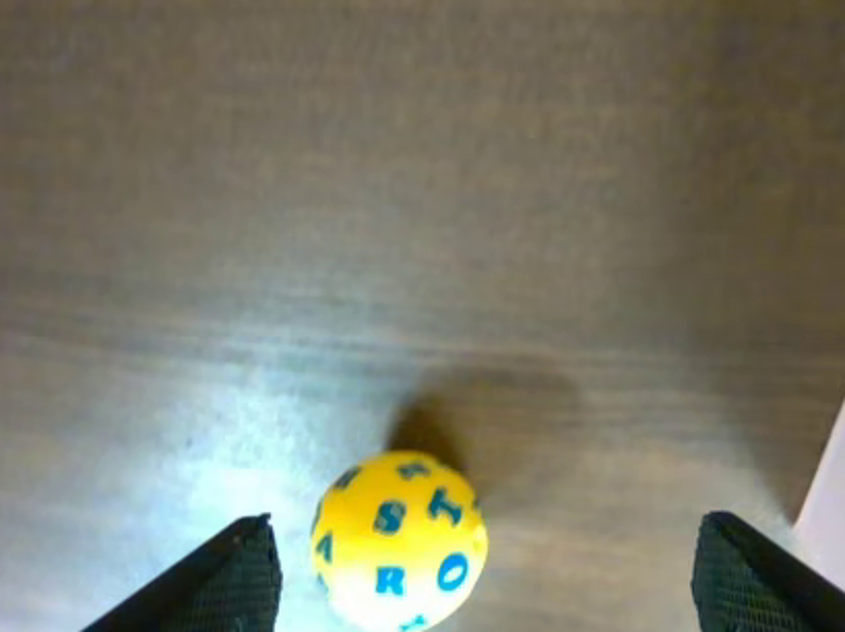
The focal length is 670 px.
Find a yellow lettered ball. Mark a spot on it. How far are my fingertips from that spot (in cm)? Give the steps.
Where the fingertips would meet: at (485, 550), depth ≈ 9.5 cm
Yellow lettered ball: at (399, 542), depth ≈ 22.6 cm
Forward = object depth - fingertip depth = 22.6 - 9.5 = 13.1 cm
Right of the fingertips ≈ -3.0 cm
Down from the fingertips ≈ 4.4 cm
Total distance = sqrt(forward^2 + right^2 + down^2) = sqrt(13.1^2 + (-3.0)^2 + 4.4^2) = 14.1 cm
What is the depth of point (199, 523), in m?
0.333
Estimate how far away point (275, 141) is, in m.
0.238
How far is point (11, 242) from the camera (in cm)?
28.9
